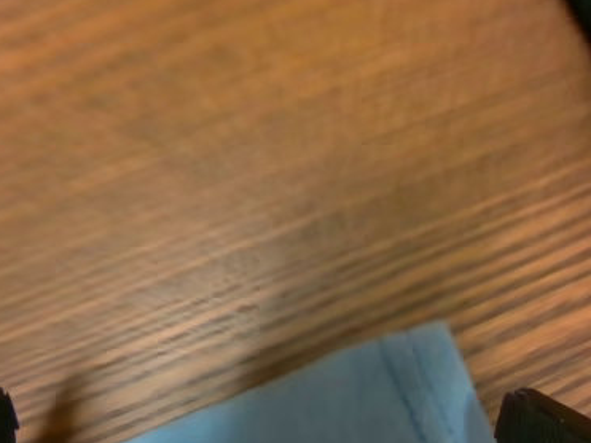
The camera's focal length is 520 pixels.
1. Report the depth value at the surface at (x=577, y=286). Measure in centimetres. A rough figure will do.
About 13 centimetres
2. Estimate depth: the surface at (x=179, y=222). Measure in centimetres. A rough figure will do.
About 13 centimetres
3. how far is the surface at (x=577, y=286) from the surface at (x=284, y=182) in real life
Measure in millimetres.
About 78 millimetres
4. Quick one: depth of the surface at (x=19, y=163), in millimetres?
About 136 millimetres
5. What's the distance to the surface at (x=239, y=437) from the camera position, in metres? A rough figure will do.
About 0.12 metres
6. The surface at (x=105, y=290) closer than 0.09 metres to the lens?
No
